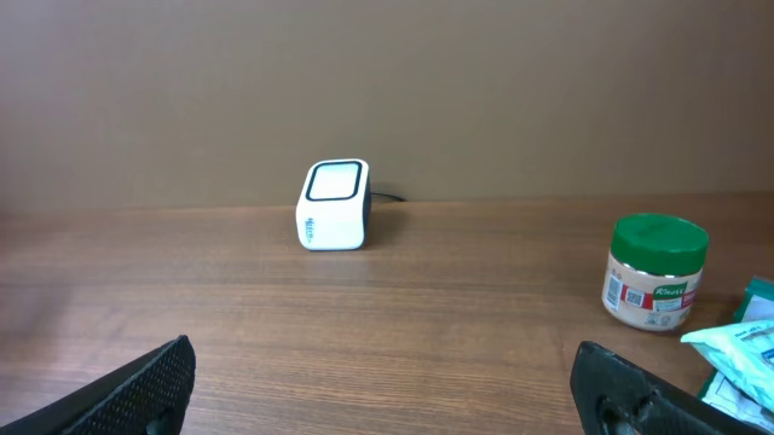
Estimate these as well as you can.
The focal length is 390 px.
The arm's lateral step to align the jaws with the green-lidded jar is 0.214 m to the right.
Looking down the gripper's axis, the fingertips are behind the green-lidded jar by 0.191 m.
